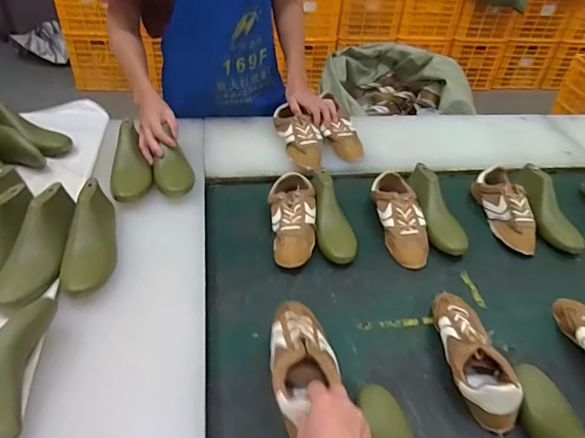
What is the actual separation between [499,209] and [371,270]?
34.9 cm

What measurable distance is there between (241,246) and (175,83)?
512 millimetres

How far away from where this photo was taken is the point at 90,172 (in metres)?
0.984

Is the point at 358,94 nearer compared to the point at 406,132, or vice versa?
the point at 406,132

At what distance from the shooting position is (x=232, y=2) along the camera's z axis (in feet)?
3.301

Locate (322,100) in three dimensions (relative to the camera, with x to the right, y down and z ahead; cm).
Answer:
(7.6, -30.0, 112.7)

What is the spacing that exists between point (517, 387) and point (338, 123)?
721 millimetres

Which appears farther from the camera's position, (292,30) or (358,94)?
(358,94)

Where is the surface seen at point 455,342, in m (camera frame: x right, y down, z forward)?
(0.257, 0.195, 0.700)

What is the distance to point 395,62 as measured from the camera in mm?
1798

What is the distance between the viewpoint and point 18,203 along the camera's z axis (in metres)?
0.777

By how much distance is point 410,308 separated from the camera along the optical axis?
0.812m

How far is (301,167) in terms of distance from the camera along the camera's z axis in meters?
1.036

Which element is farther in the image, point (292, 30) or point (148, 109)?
point (292, 30)

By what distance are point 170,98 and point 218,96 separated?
0.126 meters

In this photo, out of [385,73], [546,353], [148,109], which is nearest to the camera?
[546,353]

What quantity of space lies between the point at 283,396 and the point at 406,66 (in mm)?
1524

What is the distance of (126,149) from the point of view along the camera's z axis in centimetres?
96.0

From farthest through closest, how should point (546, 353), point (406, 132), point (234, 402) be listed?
1. point (406, 132)
2. point (546, 353)
3. point (234, 402)

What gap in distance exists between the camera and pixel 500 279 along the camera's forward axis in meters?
0.910

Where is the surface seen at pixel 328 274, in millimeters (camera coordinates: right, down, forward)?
(70, 107, 865)

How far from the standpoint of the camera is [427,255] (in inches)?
35.59

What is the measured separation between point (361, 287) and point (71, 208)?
55.5cm
